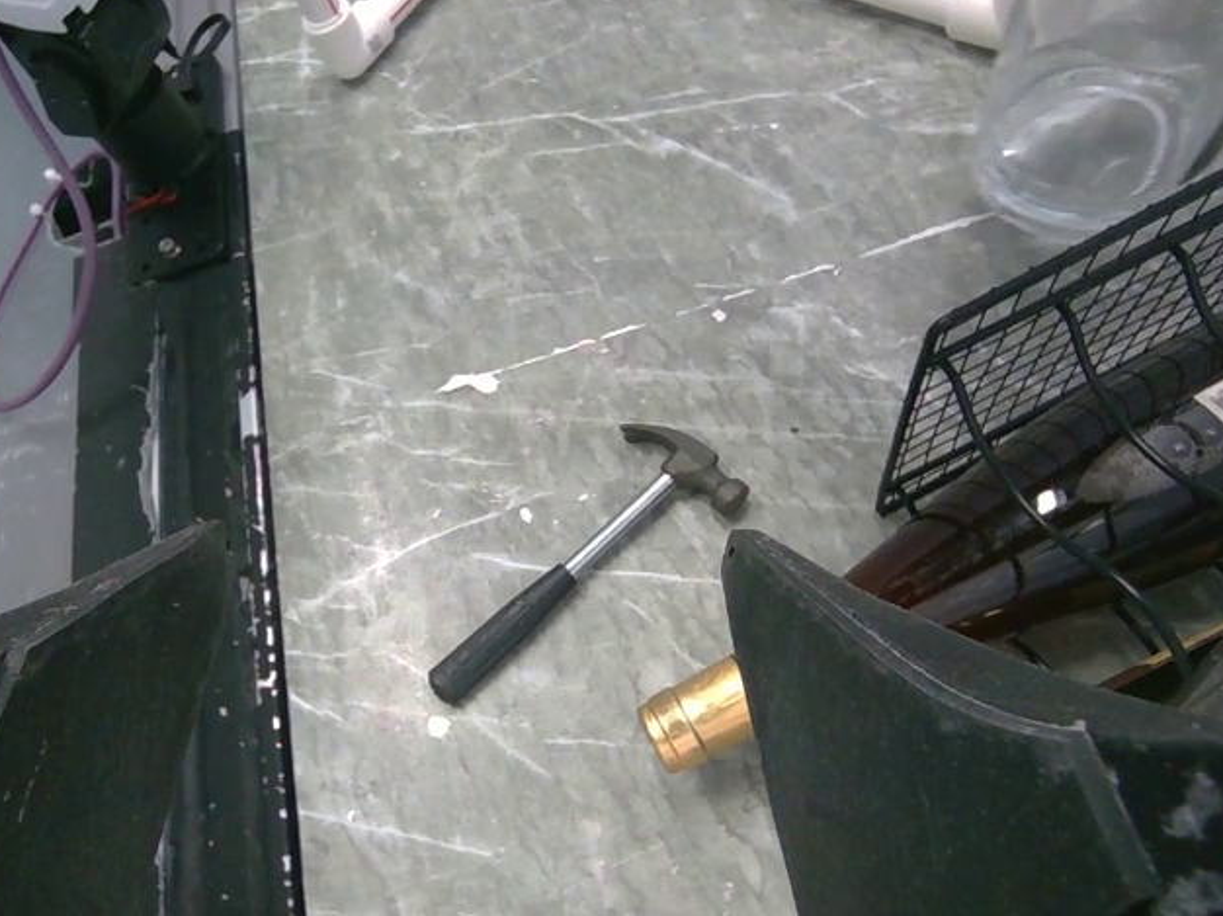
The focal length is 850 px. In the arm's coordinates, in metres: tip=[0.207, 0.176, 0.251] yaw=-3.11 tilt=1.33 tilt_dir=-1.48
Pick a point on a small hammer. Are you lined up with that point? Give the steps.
Small hammer: pixel (692, 471)
Where the gripper would land if lowered vertically: (636, 732)
Gap right in the image ≈ 0.035 m
Gap up in the image ≈ 0.111 m
Image right, in the arm's axes = (cos(yaw), sin(yaw)) = (cos(-3.11), sin(-3.11)) = (-1.000, -0.032)
Image up, in the arm's axes = (-sin(yaw), cos(yaw)) = (0.032, -1.000)
Move = gap right × image right + gap up × image up = 0.035 × (-1.000, -0.032) + 0.111 × (0.032, -1.000) = (-0.031, -0.112) m
Target = tip + move = (0.207, 0.176) + (-0.031, -0.112) = (0.176, 0.064) m
Distance to move = √((-0.031)² + (-0.112)²) = 0.116 m
Lined up (within 0.02 m)? 0.116 ≥ 0.02, so no
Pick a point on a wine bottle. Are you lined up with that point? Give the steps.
Wine bottle: pixel (973, 526)
Where the gripper would land if lowered vertically: (636, 732)
Gap right in the image ≈ 0.134 m
Gap up in the image ≈ 0.060 m
Image right, in the arm's axes = (cos(yaw), sin(yaw)) = (cos(-3.11), sin(-3.11)) = (-1.000, -0.032)
Image up, in the arm's axes = (-sin(yaw), cos(yaw)) = (0.032, -1.000)
Move = gap right × image right + gap up × image up = 0.134 × (-1.000, -0.032) + 0.060 × (0.032, -1.000) = (-0.132, -0.064) m
Target = tip + move = (0.207, 0.176) + (-0.132, -0.064) = (0.075, 0.112) m
Distance to move = √((-0.132)² + (-0.064)²) = 0.147 m
Lined up (within 0.02 m)? 0.147 ≥ 0.02, so no
